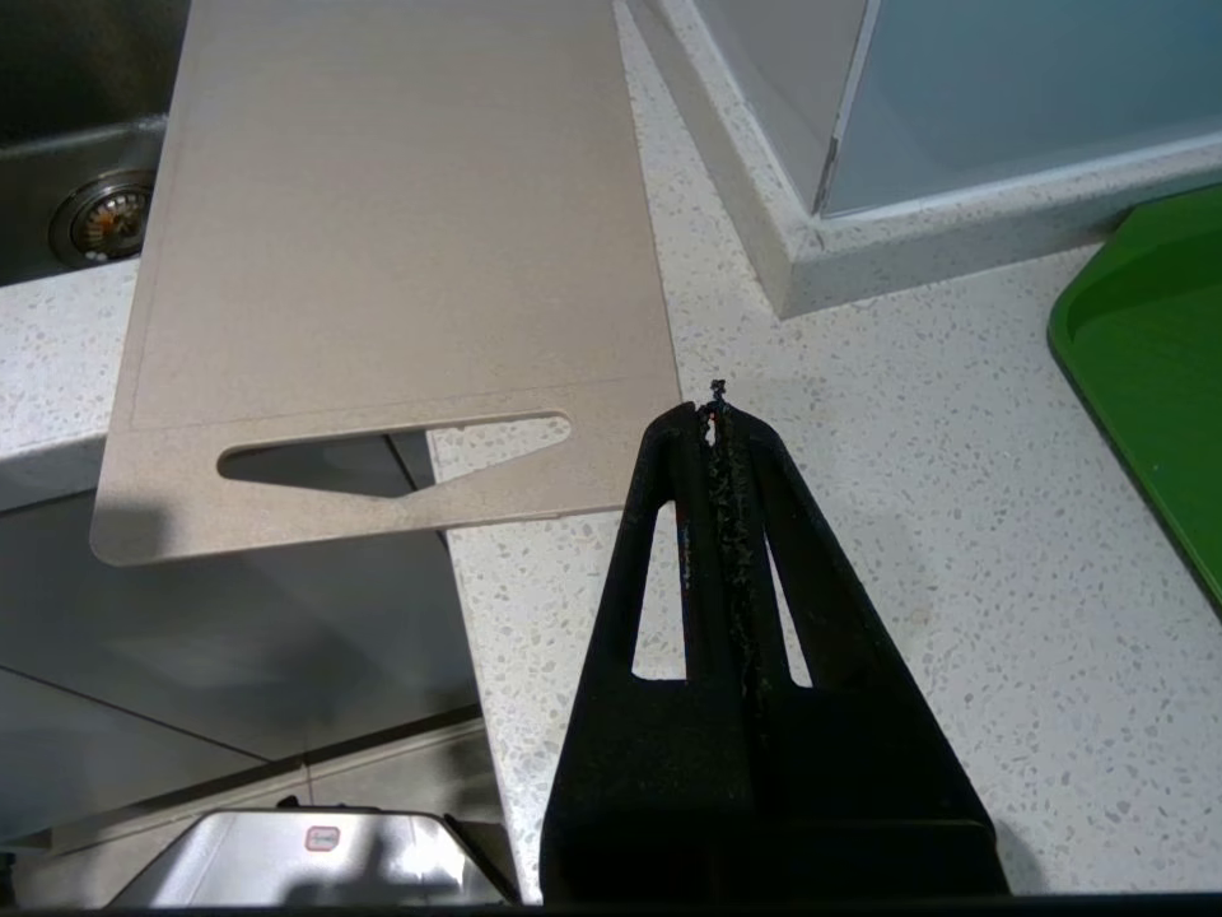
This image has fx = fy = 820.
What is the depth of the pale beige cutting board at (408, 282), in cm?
38.7
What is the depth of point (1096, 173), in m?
0.37
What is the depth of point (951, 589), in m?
0.32
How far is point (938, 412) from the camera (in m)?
0.35
